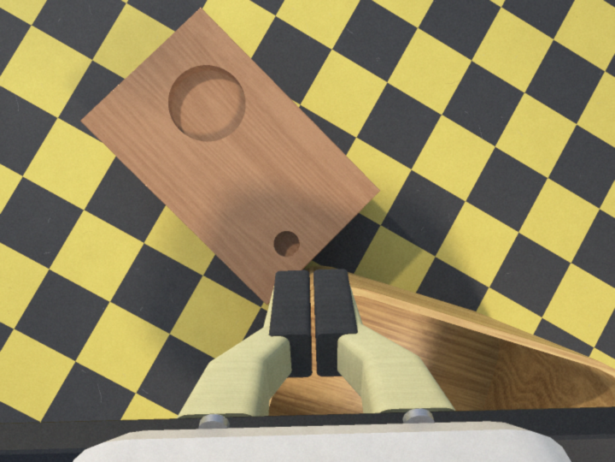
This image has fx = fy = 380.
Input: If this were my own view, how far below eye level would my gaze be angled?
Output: 86°.
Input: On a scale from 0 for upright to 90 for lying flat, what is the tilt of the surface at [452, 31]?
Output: 90°.
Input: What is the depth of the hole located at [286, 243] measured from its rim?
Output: 1 cm.
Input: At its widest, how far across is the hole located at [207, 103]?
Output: 5 cm.
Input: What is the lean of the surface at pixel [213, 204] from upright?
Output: 90°.
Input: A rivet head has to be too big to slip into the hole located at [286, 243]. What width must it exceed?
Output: 2 cm.
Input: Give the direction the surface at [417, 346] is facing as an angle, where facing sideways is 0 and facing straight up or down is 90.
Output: 90°.
